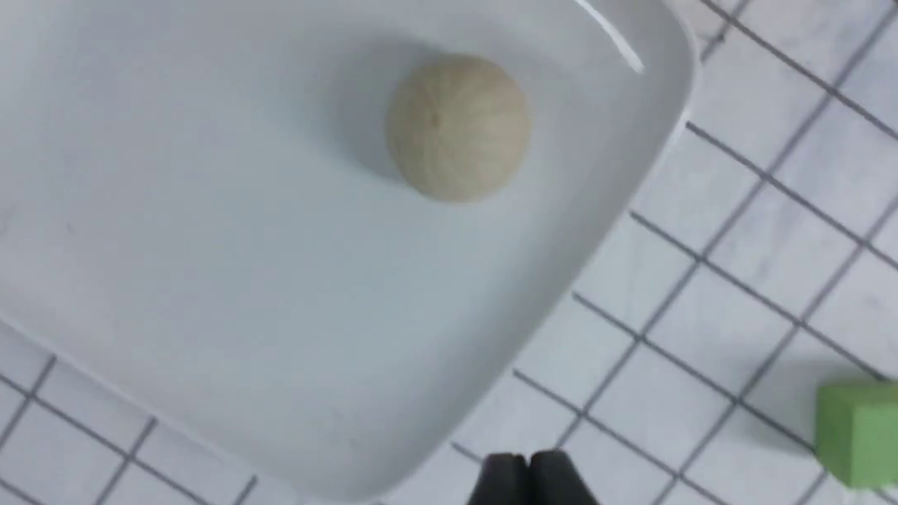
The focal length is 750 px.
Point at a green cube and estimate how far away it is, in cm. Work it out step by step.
Position in the image: (883, 422)
Edge pixels: (882, 382), (882, 486)
Apparent size = 486 - 382 = 104 px
True size ~ 4.0 cm
Distance = focal length * true size / apparent size = 750 * 4.0 / 104 = 28.8 cm
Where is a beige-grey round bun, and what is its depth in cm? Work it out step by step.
Position in the image: (457, 127)
Edge pixels: (459, 55), (459, 201)
Apparent size = 201 - 55 = 146 px
True size ~ 5.2 cm
Distance = focal length * true size / apparent size = 750 * 5.2 / 146 = 26.7 cm
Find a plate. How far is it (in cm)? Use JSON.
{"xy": [190, 232], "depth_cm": 30.1}
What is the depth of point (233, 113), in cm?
29.4
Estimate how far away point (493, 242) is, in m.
0.298
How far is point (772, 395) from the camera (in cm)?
30.9
